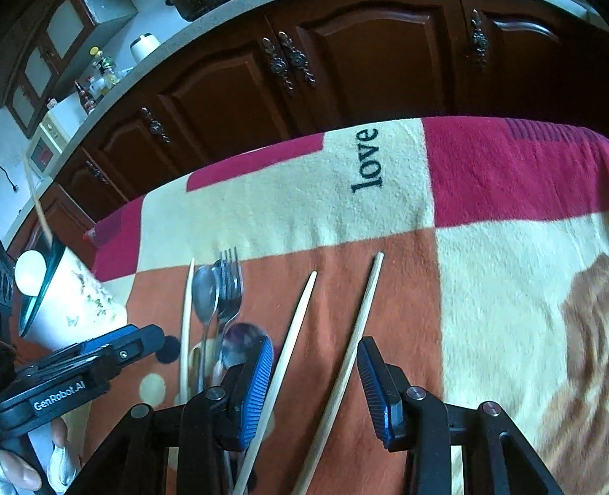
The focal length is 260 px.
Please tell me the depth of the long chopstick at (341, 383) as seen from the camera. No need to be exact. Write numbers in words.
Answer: thirteen centimetres
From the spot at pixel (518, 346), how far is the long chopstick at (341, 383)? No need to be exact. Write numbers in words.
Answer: eleven centimetres
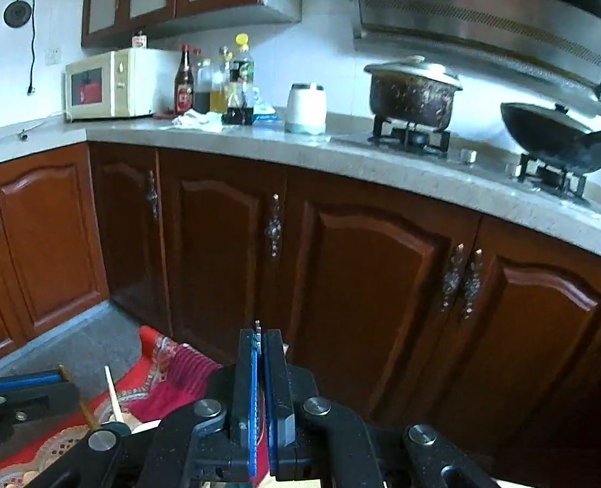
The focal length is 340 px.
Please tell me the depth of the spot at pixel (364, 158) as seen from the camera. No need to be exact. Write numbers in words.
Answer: fifty-nine centimetres
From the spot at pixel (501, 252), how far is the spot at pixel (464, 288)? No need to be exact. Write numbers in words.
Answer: ten centimetres
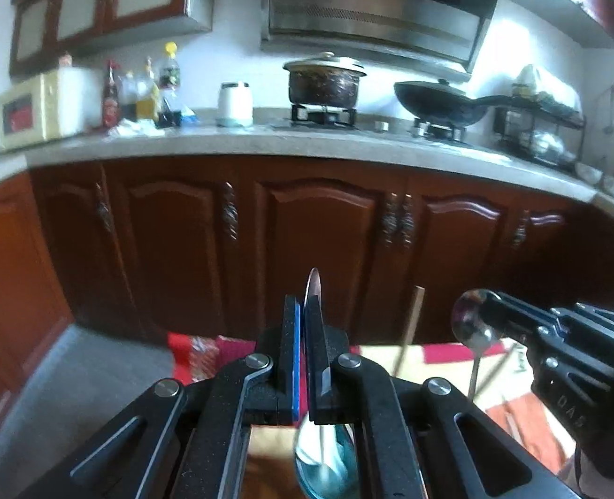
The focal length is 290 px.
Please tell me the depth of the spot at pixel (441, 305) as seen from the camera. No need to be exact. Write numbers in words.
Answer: eighty-four centimetres
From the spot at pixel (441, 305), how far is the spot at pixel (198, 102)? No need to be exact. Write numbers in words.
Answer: one hundred twenty centimetres
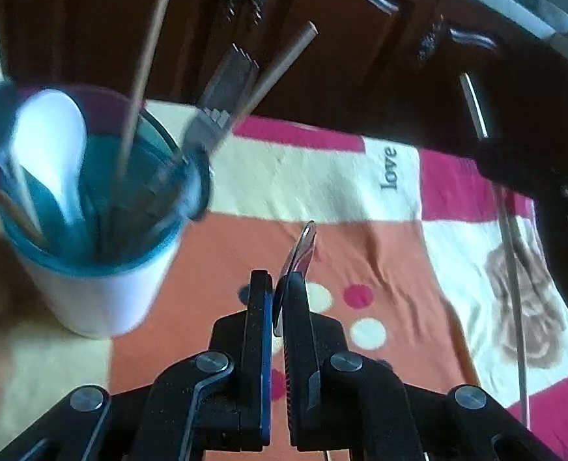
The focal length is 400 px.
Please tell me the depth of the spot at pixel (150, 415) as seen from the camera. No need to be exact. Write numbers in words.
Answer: seven centimetres
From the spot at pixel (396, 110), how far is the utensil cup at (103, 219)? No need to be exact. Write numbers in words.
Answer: eighty-five centimetres
